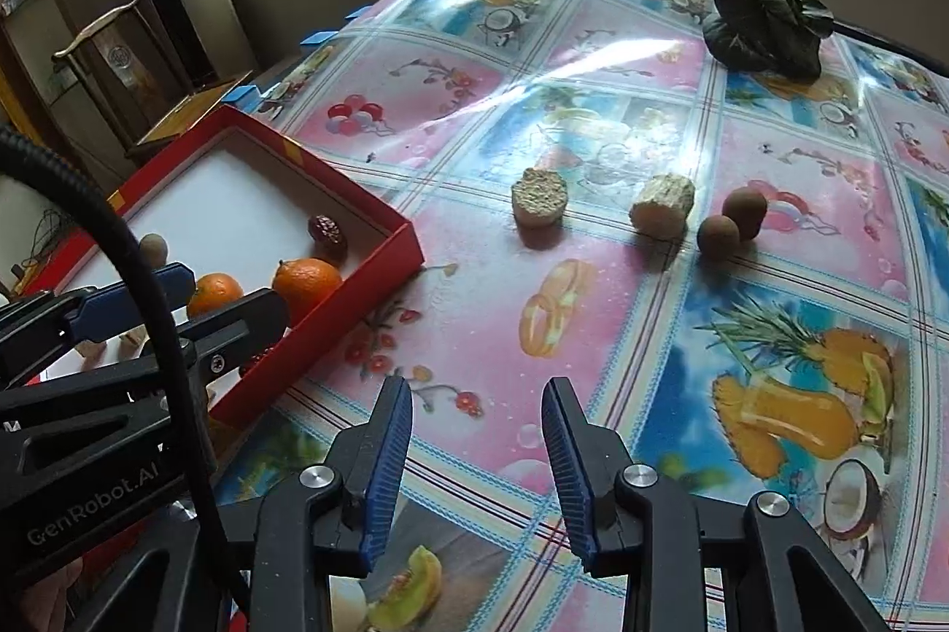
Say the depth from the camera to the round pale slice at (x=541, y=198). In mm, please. about 220 millimetres
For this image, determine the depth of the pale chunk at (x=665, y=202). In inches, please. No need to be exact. about 7 inches
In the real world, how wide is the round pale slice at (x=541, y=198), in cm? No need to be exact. about 3 centimetres
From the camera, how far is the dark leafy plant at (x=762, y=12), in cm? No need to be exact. about 28 centimetres
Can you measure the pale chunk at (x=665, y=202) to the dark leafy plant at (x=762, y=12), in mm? about 267 millimetres
